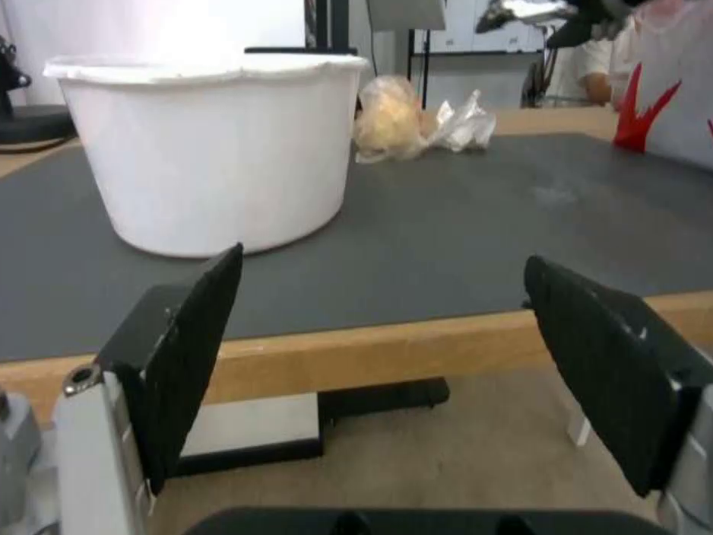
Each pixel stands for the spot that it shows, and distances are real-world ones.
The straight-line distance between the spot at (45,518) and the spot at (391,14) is 2.187 metres.
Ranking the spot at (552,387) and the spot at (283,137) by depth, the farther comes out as the spot at (552,387).
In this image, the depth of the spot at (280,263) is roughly 0.253 metres.
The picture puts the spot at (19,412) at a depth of 0.073 metres.
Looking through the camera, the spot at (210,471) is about 1.083 metres away.
